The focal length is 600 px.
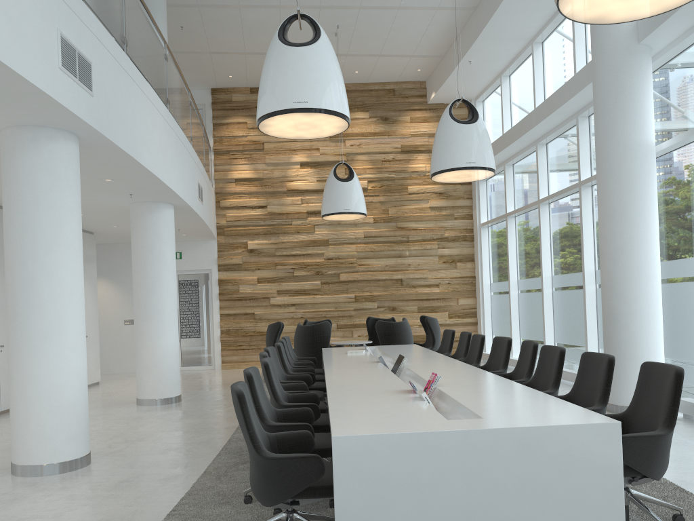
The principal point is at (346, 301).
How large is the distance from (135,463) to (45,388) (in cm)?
106

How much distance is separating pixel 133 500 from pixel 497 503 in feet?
9.21

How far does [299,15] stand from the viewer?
18.2ft

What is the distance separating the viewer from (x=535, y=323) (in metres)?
11.8

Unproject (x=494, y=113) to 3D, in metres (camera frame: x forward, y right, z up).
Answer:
(13.46, 3.30, 4.22)

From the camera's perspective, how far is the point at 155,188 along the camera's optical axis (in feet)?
26.9

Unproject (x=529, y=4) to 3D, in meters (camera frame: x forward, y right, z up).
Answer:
(9.72, 2.95, 4.81)

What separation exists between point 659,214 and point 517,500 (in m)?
5.90

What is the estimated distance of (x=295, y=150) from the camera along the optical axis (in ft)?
47.1

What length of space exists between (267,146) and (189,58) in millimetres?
2637

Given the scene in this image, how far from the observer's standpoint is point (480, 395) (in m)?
4.14

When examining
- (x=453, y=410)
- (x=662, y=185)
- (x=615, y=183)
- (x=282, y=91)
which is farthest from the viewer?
(x=662, y=185)

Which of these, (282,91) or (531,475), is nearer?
(531,475)

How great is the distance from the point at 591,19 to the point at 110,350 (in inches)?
515

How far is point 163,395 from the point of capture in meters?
9.14

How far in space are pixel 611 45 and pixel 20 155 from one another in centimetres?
645

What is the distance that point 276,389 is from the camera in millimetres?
4907

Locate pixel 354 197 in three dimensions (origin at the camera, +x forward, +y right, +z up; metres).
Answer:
(11.13, 0.13, 1.93)

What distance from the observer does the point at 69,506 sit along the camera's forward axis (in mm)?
4427

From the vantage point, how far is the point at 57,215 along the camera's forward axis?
541cm

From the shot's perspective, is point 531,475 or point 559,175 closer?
point 531,475

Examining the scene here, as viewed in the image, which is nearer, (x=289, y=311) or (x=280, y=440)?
(x=280, y=440)

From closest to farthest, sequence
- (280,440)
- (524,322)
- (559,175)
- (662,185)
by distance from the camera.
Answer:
(280,440), (662,185), (559,175), (524,322)
